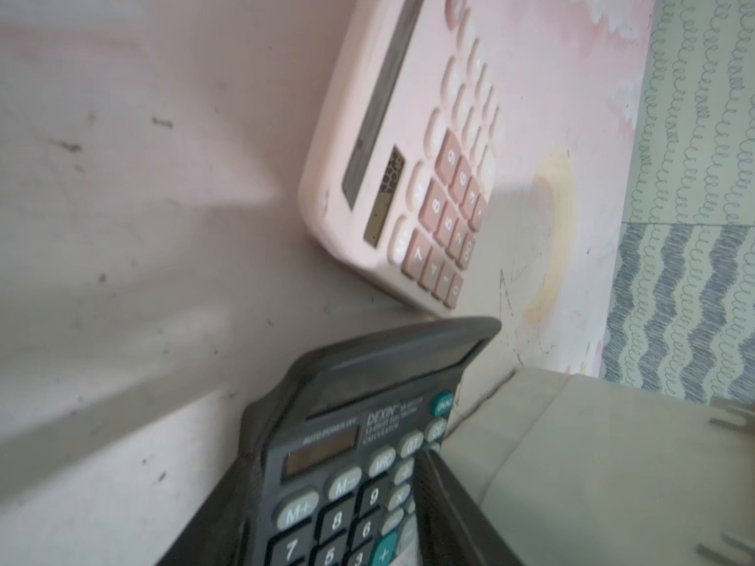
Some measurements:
Along the gripper's axis, how far is the beige-pink calculator @ x=400, y=167 ahead of the jaws?
Answer: Roughly 0.061 m.
whats the distance to the black calculator @ x=306, y=516 from the gripper fingers
Answer: Roughly 0.031 m.
Please give the horizontal and the vertical move that line up the jaws with the beige-pink calculator @ x=400, y=167.
Answer: Right 0.023 m, then up 0.070 m.
